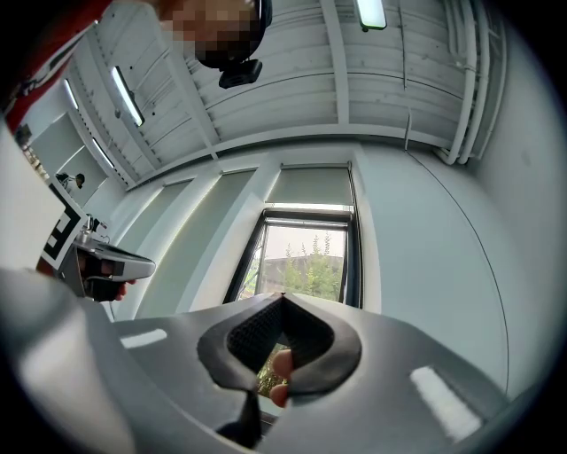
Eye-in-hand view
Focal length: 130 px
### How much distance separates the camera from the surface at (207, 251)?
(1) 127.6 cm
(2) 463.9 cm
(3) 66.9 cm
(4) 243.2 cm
3

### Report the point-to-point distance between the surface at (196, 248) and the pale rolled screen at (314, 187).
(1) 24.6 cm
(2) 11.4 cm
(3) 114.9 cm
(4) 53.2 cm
3

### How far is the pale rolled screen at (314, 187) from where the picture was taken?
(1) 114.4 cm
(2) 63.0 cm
1

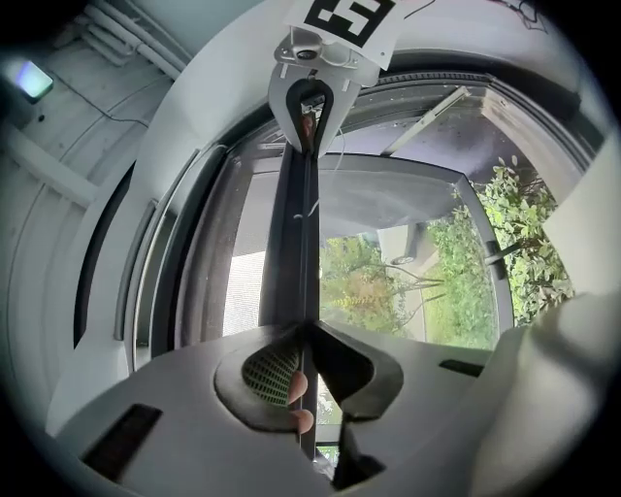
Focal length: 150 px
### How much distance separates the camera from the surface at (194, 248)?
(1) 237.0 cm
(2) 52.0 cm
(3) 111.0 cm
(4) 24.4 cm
4

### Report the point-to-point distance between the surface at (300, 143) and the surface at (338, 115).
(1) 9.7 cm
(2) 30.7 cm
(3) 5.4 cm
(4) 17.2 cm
3

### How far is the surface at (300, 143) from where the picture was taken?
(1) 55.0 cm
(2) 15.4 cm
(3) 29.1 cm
2

